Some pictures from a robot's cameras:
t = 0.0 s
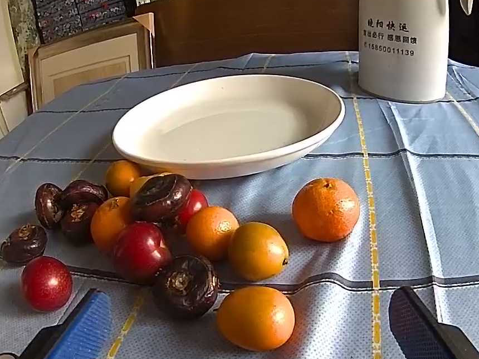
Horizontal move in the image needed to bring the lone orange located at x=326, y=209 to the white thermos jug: right.
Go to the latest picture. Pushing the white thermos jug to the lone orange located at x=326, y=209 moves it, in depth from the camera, closer
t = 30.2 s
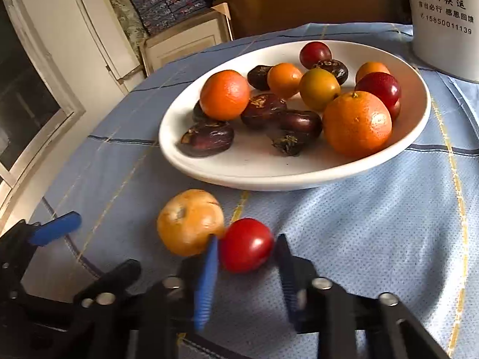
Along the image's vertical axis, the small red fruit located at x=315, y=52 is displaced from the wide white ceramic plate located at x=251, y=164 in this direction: up.
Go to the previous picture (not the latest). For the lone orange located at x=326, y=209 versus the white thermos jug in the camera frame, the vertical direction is down.
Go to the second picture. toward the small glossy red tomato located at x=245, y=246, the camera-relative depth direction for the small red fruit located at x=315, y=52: closer
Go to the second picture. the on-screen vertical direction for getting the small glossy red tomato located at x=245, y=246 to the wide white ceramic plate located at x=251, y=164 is up
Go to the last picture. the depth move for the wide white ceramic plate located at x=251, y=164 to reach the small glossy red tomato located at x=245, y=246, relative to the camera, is closer
